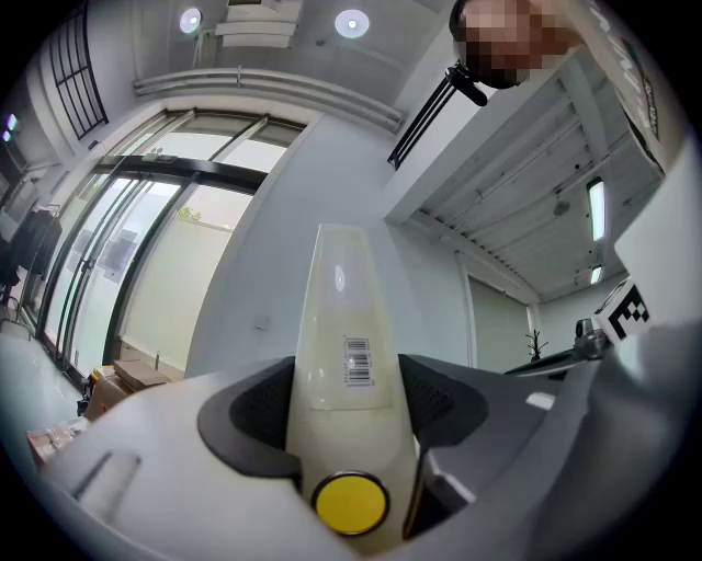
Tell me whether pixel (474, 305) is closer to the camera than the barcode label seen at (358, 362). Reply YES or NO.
NO
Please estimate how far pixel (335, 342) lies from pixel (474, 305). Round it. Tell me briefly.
Estimated: 2.6m.
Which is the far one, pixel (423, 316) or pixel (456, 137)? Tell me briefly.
It's pixel (423, 316).
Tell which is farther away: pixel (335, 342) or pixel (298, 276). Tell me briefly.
Pixel (298, 276) is the farther one.
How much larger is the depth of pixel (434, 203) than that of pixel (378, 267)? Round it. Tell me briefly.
It's 0.3m deeper.
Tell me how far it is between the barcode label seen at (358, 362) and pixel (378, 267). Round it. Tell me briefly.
My estimate is 1.3m.
